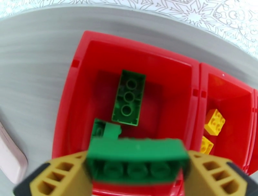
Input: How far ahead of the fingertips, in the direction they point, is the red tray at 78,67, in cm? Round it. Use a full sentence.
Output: In the pointing direction, the distance still to close between the jaws and the red tray at 78,67 is 4 cm.
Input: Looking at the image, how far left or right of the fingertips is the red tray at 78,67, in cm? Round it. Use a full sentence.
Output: The off-center distance of the red tray at 78,67 from the gripper centerline is 5 cm to the left.
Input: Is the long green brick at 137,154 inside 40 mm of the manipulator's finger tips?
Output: Yes.
